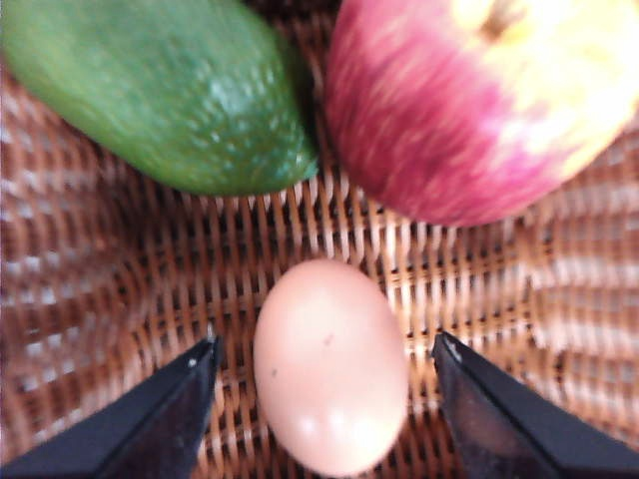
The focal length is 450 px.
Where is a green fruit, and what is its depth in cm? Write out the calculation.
Position in the image: (160, 91)
Edges: (38, 97), (310, 97)
Apparent span = 310 - 38 = 272 px
Physical span ~ 6.2 cm
Distance = focal length * physical span / apparent span = 450 * 6.2 / 272 = 10.3 cm
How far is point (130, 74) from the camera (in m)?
0.096
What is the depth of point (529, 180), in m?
0.094
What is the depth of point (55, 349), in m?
0.118
